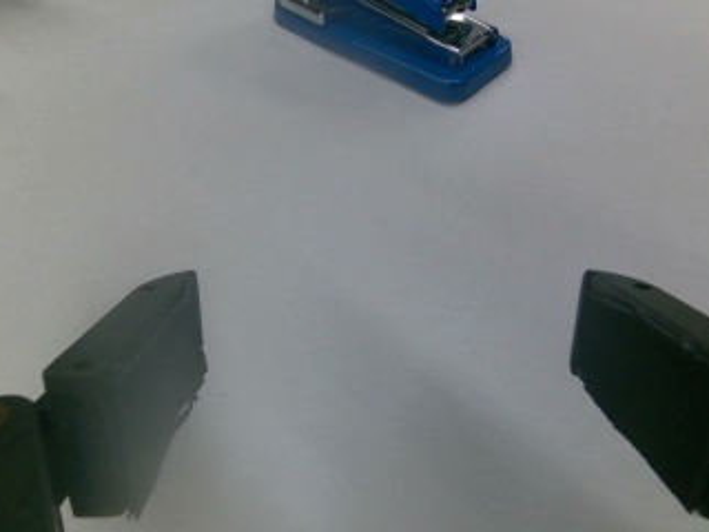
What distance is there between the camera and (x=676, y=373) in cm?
7.3

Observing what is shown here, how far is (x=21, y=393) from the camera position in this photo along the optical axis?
0.159 m

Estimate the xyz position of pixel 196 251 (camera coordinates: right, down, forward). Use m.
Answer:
(-0.063, -0.006, 0.188)

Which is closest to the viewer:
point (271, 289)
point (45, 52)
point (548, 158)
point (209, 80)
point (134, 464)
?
point (134, 464)

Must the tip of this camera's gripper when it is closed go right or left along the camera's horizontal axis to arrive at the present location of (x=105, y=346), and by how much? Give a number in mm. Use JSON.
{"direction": "left", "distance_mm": 42}

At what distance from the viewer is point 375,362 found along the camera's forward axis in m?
0.157

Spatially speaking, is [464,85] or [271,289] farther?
[464,85]

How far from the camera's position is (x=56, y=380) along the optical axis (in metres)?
0.061

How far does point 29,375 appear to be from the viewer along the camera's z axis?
0.164 meters

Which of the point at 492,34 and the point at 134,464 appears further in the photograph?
the point at 492,34

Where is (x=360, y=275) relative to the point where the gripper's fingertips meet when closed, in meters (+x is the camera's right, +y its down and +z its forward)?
(-0.004, -0.005, 0.063)

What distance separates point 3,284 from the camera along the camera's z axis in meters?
0.187

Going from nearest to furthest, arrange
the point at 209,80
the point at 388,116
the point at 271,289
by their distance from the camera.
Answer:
the point at 271,289 → the point at 388,116 → the point at 209,80

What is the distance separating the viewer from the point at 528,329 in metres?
0.159

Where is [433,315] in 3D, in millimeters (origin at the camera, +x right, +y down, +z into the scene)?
(27, 17, 164)

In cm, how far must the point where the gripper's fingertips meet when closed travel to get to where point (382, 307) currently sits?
5.6

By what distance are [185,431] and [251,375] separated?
0.026 m

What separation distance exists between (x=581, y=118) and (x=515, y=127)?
2.8 centimetres

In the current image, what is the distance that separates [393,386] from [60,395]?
106 mm

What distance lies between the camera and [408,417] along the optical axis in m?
0.146

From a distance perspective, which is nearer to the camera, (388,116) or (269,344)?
(269,344)

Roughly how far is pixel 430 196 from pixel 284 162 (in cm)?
6.6

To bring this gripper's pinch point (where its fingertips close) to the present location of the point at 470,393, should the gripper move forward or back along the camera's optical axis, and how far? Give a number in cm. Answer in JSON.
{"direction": "forward", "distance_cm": 3.6}

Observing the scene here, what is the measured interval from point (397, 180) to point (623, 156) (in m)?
0.091

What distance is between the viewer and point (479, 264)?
17.3cm

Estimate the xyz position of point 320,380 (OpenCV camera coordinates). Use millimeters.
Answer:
(-11, 37, 155)

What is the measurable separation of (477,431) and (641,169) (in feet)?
0.409
